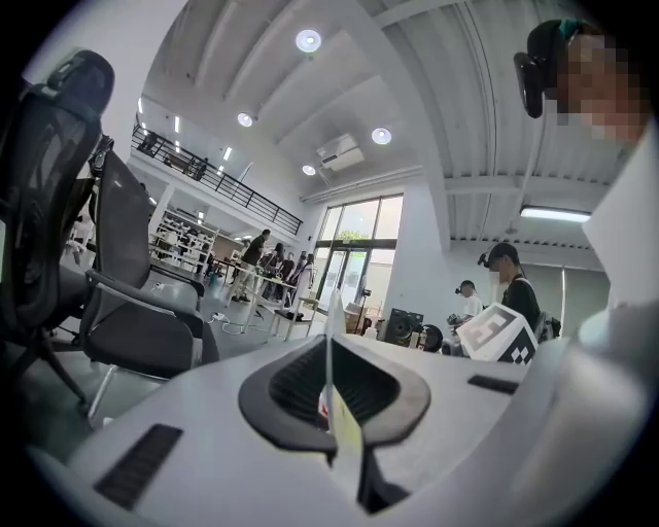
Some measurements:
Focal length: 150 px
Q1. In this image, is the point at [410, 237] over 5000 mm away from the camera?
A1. No.

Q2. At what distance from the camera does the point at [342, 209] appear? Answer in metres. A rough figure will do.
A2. 6.24

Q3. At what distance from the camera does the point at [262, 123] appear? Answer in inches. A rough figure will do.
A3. 169

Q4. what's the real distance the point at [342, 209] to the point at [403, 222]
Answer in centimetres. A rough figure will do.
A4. 286

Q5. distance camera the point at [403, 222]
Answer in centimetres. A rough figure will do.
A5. 404

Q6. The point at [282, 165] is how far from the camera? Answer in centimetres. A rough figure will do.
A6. 584

